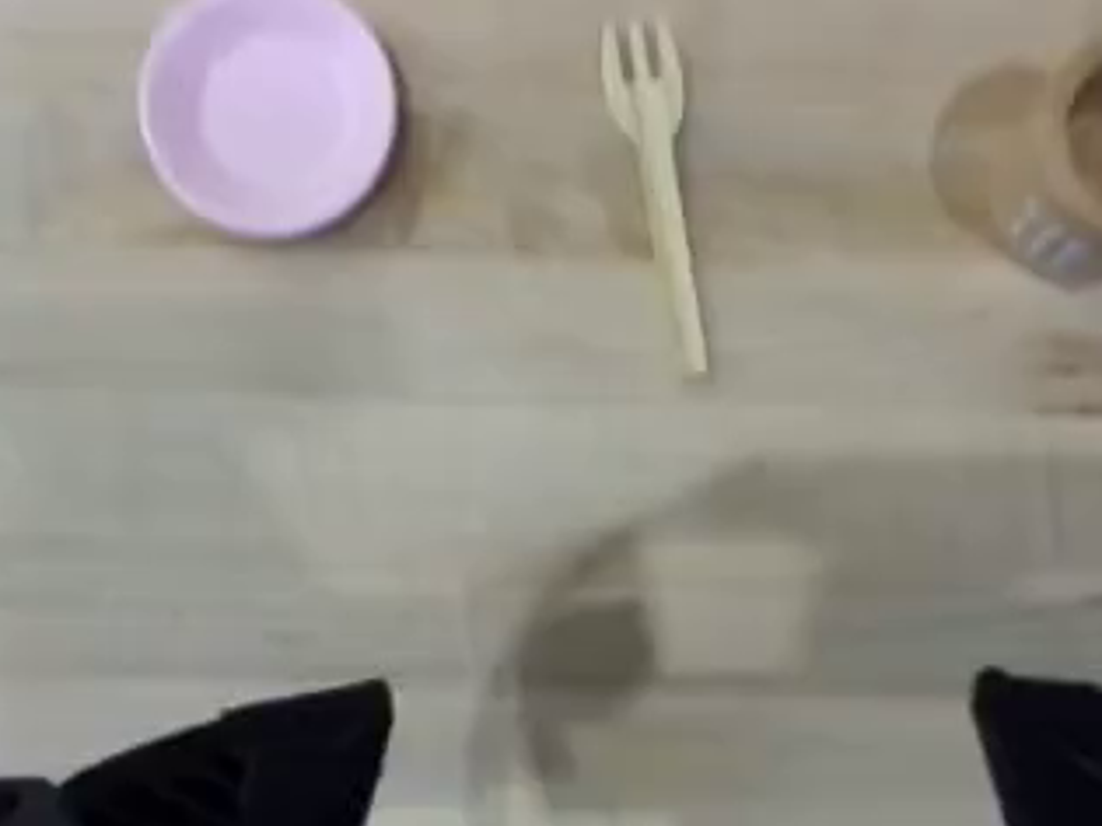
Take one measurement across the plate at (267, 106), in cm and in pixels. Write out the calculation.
True span ≈ 8.1 cm
Edges: (138, 117), (400, 117)
Span in pixels = 400 − 138 = 262 px
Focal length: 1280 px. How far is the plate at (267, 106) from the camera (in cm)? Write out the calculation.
Depth = focal length × true span / span in pixels = 1280 × 8.1 / 262 = 39.6 cm
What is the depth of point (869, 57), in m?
0.409
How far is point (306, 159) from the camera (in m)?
0.402
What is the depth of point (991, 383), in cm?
41.2
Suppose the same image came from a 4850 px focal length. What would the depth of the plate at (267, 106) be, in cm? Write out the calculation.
Depth = focal length × true span / span in pixels = 4850 × 8.1 / 262 = 149.9 cm
